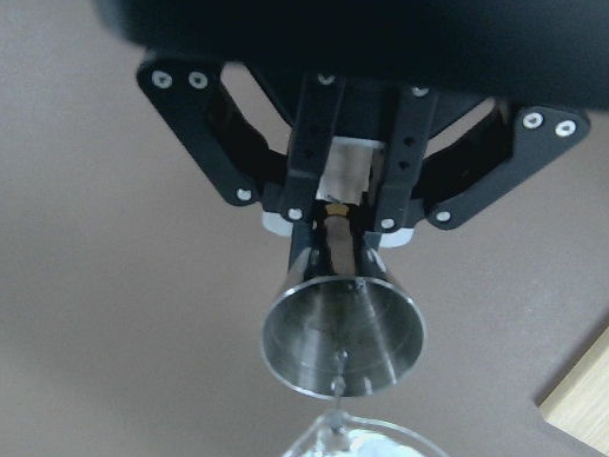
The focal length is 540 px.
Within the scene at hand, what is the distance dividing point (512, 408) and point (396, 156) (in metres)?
0.421

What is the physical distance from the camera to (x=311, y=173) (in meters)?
0.164

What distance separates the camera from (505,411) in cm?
49.9

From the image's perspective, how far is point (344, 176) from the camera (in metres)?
0.201

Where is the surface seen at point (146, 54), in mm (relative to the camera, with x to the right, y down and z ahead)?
(-42, -47, 146)

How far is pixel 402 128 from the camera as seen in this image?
0.148 m

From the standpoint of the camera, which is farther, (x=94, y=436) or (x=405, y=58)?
(x=94, y=436)

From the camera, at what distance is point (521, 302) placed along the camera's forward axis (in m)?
0.464

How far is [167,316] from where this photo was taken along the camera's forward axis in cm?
50.0

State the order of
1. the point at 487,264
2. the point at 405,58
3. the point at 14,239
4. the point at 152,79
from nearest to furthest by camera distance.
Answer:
1. the point at 405,58
2. the point at 152,79
3. the point at 487,264
4. the point at 14,239

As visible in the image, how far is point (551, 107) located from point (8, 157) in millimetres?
454

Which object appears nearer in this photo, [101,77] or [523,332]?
[101,77]

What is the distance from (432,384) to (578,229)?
186 mm

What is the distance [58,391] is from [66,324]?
7.7cm

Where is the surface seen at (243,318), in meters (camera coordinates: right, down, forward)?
(-0.055, 0.081, 0.494)

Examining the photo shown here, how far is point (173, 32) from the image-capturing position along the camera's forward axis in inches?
2.39

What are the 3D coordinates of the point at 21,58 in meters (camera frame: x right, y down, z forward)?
(-0.228, -0.137, 0.437)

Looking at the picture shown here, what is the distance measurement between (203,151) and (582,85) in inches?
4.66

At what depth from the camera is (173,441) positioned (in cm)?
54.5

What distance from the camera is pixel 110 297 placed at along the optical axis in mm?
499

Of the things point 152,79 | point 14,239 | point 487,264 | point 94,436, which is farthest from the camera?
point 94,436

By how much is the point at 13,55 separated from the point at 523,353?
0.495m

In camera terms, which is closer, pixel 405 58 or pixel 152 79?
pixel 405 58
